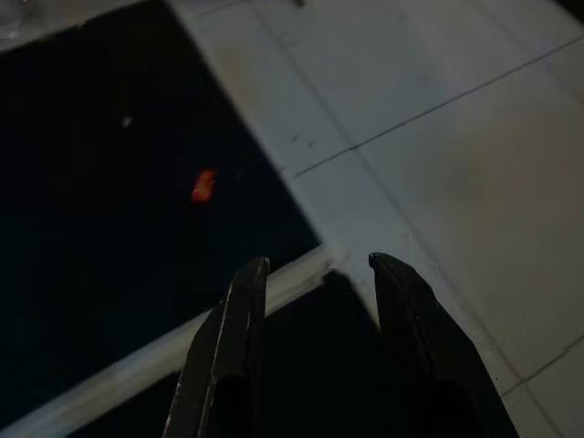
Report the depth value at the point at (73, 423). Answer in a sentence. The depth of the point at (73, 423) is 67.9 centimeters.
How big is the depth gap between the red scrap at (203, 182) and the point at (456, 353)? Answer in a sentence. With the point at (456, 353) set to zero depth, the red scrap at (203, 182) sits at 78.8 centimeters.
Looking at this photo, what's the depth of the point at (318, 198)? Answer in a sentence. Looking through the camera, the point at (318, 198) is about 85.9 centimeters away.
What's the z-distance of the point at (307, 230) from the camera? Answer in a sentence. Relative to the camera, the point at (307, 230) sits at a depth of 83.3 centimeters.
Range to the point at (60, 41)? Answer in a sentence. In camera coordinates, the point at (60, 41) has a depth of 103.3 centimeters.
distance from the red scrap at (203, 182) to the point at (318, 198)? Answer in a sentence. The direct distance between the red scrap at (203, 182) and the point at (318, 198) works out to 26.7 centimeters.
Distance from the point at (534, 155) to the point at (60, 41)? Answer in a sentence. The distance from the point at (60, 41) to the point at (534, 155) is 128.2 centimeters.
